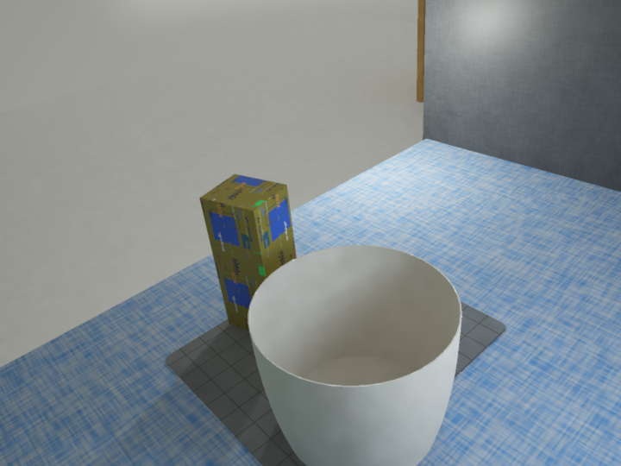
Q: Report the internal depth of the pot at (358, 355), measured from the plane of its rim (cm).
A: 18
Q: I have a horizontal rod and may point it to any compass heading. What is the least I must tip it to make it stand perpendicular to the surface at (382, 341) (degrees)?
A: 10
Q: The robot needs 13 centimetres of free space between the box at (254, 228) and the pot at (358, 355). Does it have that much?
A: No.
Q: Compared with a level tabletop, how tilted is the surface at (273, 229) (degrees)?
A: 90
